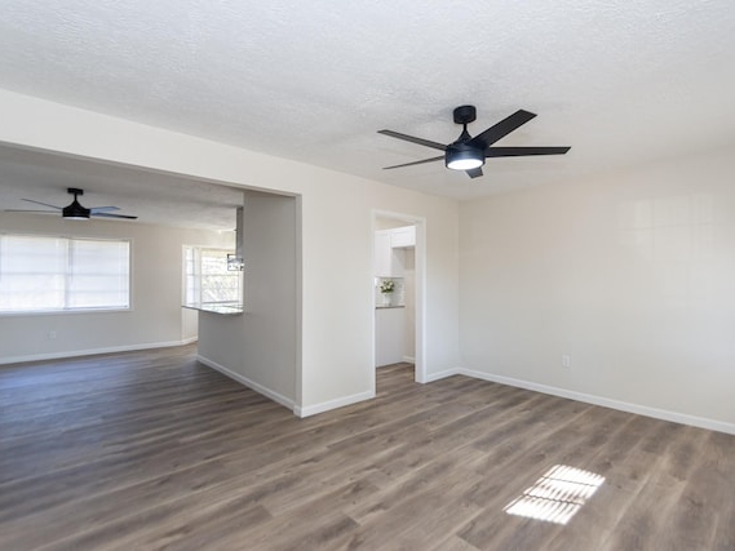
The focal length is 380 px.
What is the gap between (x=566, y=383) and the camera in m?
4.28

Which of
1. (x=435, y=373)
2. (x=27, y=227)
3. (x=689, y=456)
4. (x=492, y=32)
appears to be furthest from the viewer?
(x=27, y=227)

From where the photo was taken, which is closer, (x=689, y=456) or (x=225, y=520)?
(x=225, y=520)

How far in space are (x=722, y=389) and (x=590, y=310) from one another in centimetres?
127

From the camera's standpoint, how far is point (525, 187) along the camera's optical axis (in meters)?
4.59

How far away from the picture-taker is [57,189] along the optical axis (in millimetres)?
5105

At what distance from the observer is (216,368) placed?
584 centimetres

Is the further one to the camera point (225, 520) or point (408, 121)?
point (408, 121)

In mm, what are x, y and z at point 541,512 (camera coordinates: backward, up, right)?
(-2183, -1410, 1037)

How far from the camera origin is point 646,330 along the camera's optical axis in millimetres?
3662

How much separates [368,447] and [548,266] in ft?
9.75

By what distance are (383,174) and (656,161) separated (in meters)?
2.74

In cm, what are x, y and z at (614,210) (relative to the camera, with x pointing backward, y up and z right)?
(-388, 69, 263)

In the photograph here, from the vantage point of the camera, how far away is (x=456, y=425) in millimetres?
3529

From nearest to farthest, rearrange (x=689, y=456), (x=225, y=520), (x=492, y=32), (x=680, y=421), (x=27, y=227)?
(x=492, y=32) → (x=225, y=520) → (x=689, y=456) → (x=680, y=421) → (x=27, y=227)

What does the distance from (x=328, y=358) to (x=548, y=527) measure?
8.24 ft

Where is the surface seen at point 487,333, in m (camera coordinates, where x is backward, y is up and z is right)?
(-5.08, -0.80, 1.65)

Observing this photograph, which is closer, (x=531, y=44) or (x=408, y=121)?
(x=531, y=44)

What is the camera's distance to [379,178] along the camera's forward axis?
171 inches

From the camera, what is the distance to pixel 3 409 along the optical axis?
417 cm

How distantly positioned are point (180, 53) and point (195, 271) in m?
7.14

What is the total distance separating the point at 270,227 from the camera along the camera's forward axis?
449 cm

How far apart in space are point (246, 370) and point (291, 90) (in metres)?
3.70
